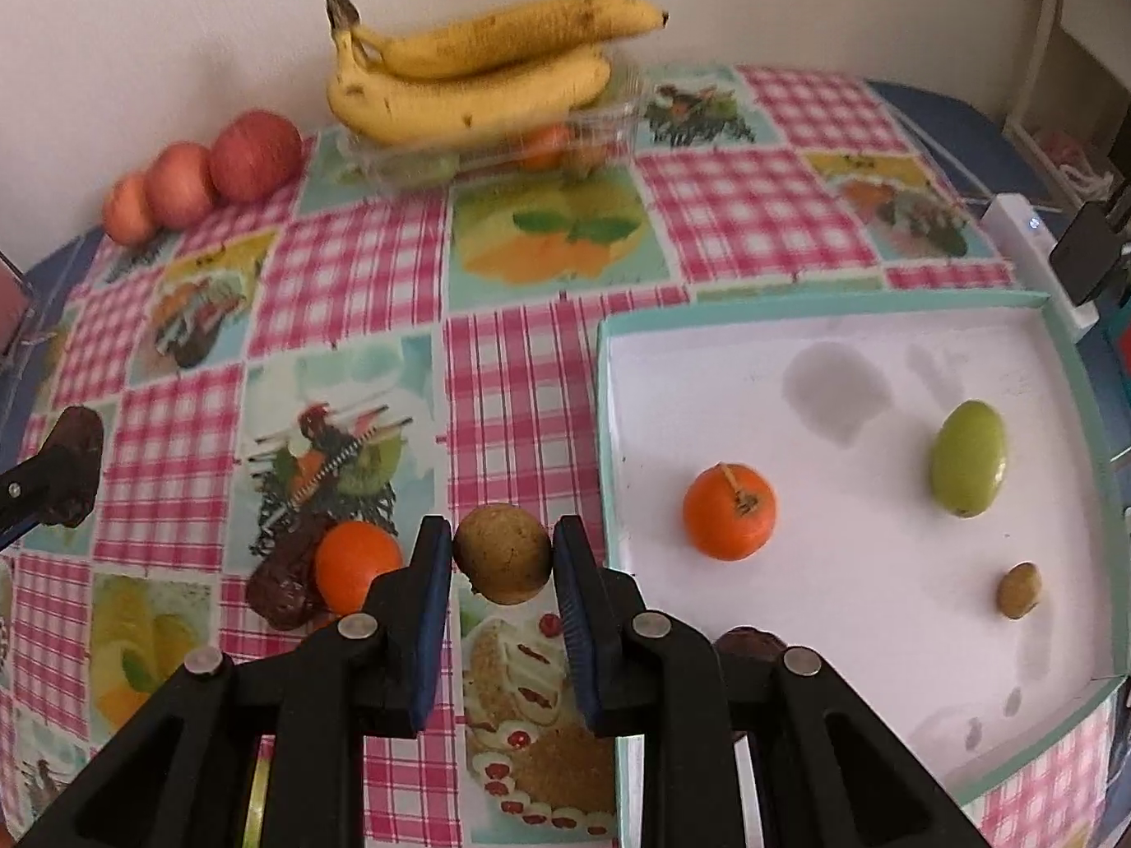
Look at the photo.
> depth from camera for the orange at pixel <354, 550>
A: 6.2 cm
B: 3.7 cm
C: 17.6 cm
D: 10.4 cm
C
> What would you say the width of the small brown nut-like fruit at pixel <500, 543> is?
2.2 cm
> Give the depth of the small brown nut-like fruit at pixel <500, 543> relative to the camera.
A: 4.1 cm
B: 6.8 cm
C: 11.4 cm
D: 2.4 cm
C
> What depth does the camera see the white tray at pixel <829, 395> at?
A: 130.8 cm
B: 36.3 cm
C: 19.1 cm
D: 68.9 cm
C
